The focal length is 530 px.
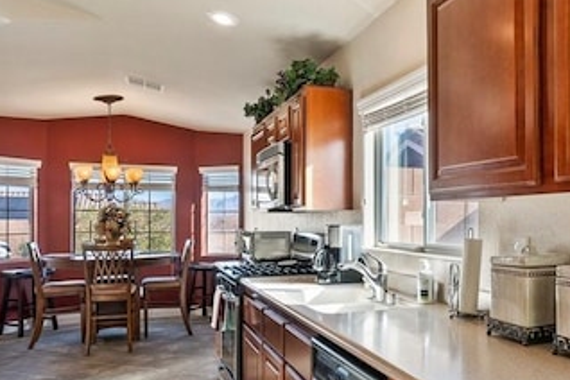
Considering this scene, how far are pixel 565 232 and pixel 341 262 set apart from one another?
2.09 meters

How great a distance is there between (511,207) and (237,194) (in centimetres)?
635

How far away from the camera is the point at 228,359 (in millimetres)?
3721

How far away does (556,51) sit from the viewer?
1.17m

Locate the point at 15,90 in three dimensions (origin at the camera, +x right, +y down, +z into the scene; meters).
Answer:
(-2.67, -0.99, 6.22)

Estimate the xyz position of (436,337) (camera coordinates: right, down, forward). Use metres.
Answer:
(0.48, 0.47, 1.59)

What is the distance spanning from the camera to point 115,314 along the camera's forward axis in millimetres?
6271

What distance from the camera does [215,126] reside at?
7.71m

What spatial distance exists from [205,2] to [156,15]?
1.79 ft

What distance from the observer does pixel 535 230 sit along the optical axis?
170cm

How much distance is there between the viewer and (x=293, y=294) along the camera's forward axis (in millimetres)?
2701

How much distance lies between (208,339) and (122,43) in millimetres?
3148

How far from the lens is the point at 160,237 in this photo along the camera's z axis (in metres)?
7.79

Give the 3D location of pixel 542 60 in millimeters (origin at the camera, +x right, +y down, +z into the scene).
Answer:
(636, -325, 1222)

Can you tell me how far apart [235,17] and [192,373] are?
2.93 m

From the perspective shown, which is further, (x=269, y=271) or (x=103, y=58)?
(x=103, y=58)

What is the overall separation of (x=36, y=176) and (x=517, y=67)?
716 centimetres

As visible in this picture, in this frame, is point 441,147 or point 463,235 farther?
point 463,235

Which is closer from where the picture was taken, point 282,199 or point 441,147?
point 441,147

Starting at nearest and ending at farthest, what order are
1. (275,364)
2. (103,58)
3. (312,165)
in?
(275,364) < (312,165) < (103,58)

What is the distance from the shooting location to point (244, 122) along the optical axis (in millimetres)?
7360

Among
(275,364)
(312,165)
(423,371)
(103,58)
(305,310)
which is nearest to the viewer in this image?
(423,371)

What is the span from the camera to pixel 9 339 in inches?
252
